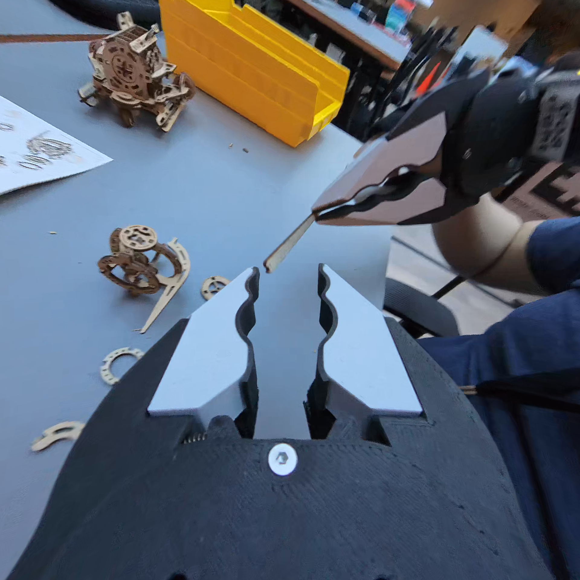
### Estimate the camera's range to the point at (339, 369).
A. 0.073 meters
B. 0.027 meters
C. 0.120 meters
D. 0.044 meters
A

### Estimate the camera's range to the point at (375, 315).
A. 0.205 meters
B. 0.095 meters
B

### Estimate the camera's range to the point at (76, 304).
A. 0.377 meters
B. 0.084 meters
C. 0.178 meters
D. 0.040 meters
C

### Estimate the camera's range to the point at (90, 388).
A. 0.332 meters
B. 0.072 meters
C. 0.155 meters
C

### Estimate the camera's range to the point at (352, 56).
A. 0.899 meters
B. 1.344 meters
B

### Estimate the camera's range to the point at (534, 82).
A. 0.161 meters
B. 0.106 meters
A

